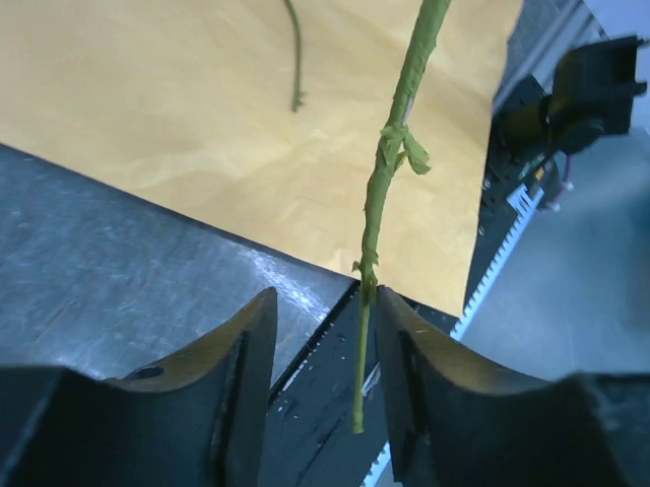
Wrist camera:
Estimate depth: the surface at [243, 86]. 13.8 inches.
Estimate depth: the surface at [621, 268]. 21.8 inches.
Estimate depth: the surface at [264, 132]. 14.0 inches.
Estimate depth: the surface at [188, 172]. 12.6 inches.
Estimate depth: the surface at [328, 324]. 14.3 inches.
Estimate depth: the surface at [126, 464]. 1.7 inches.
